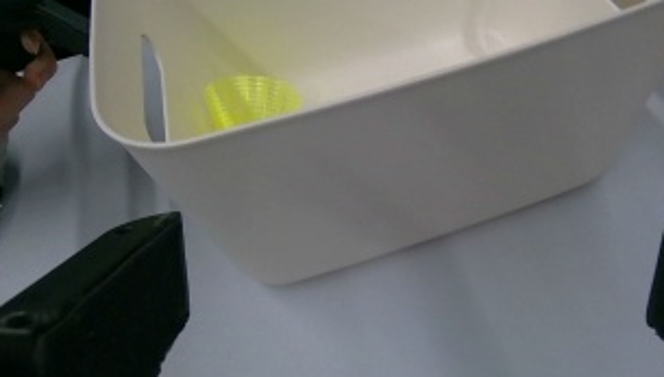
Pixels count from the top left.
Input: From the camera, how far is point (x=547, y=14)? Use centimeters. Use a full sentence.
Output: From the lens, point (x=547, y=14) is about 30.4 centimetres away.
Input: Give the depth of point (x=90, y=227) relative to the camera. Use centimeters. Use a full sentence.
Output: The depth of point (x=90, y=227) is 33.6 centimetres.
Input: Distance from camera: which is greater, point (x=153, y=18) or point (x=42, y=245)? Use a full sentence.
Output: Of point (x=153, y=18) and point (x=42, y=245), the more remote from the camera is point (x=42, y=245).
